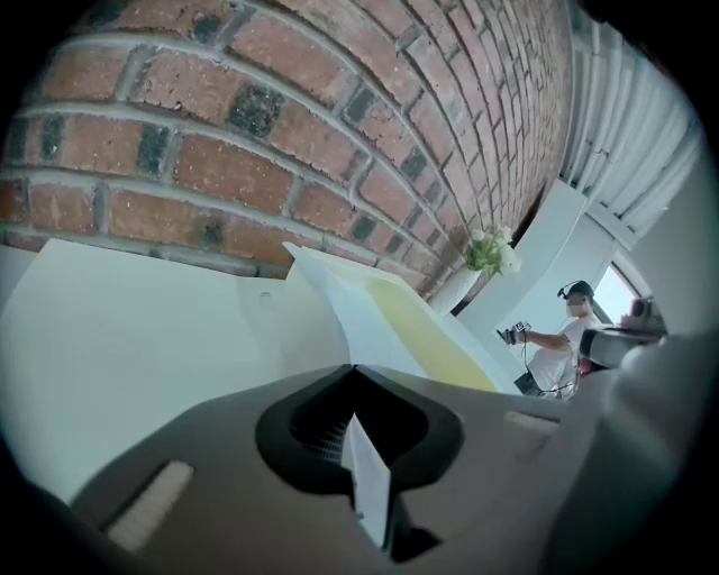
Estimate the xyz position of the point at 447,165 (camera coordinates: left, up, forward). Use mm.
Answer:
(-153, 202, 232)

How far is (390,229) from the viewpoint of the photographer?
0.268 m

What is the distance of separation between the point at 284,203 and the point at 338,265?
10.4 centimetres

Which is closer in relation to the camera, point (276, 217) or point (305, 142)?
point (305, 142)

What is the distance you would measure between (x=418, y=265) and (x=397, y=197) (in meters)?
0.214

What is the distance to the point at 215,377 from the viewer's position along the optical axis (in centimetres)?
8.8

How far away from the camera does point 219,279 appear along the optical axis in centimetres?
15.3

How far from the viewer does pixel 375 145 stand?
0.161m

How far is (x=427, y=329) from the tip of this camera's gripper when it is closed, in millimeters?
187

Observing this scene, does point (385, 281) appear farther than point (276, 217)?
Yes

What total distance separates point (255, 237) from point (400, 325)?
0.829 ft

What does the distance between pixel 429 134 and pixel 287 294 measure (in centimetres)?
29.0

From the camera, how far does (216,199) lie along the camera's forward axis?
4.63 inches

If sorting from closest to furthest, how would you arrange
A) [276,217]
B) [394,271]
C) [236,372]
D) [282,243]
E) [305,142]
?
1. [236,372]
2. [305,142]
3. [276,217]
4. [282,243]
5. [394,271]

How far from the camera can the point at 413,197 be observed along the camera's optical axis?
24.5cm

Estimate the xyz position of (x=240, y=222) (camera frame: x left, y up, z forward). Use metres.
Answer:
(0.117, 0.062, 0.145)

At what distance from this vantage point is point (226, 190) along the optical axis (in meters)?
0.118

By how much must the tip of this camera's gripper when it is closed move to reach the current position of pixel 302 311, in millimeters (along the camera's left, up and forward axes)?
(73, 21, 85)

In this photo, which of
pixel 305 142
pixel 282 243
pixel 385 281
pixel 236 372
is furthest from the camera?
pixel 385 281

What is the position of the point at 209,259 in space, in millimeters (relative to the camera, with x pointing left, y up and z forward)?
(159, 27, 147)

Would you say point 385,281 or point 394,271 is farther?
point 394,271

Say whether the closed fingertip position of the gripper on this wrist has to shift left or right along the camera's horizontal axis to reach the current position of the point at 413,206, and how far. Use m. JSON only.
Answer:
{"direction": "right", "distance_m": 0.086}

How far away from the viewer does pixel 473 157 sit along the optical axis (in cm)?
24.6

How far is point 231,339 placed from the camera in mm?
117

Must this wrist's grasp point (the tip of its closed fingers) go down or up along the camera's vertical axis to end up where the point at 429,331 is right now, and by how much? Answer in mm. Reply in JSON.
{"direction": "down", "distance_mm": 24}

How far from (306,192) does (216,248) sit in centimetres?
11.2

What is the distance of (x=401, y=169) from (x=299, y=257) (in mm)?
180
